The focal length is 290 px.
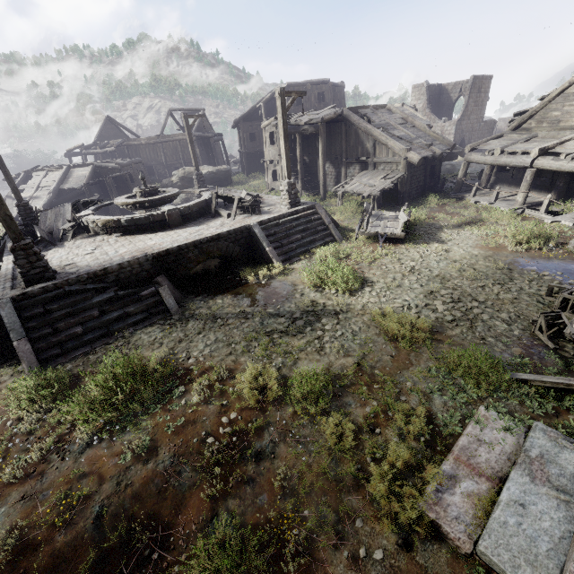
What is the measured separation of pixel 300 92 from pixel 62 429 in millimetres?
13884

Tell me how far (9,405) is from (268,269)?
26.6ft

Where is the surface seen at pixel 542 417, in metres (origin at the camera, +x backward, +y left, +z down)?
(-5.08, -4.52, 2.31)

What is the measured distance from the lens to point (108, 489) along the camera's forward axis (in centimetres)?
474

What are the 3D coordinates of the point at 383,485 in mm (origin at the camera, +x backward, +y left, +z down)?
(-4371, -1468, 3026)

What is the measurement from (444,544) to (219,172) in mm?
31883

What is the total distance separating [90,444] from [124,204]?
10.9 m

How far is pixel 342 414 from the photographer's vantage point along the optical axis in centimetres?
557

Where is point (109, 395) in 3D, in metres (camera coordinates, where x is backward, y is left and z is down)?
(-6.08, 3.75, 2.29)

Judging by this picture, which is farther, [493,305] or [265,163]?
[265,163]

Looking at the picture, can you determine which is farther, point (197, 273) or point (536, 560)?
point (197, 273)

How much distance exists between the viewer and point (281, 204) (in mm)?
13945

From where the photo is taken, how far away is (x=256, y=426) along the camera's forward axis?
561cm

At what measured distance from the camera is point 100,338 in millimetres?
8227

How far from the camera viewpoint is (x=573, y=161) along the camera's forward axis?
12.2 m

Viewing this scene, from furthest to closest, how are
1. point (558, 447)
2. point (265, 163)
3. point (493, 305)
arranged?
point (265, 163)
point (493, 305)
point (558, 447)

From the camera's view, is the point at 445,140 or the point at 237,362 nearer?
the point at 237,362

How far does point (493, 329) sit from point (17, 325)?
1218cm

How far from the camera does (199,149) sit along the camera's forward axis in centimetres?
3653

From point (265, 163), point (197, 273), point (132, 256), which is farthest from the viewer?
point (265, 163)

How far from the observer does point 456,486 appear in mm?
4273

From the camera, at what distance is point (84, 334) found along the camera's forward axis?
321 inches

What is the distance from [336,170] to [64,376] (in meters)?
20.7
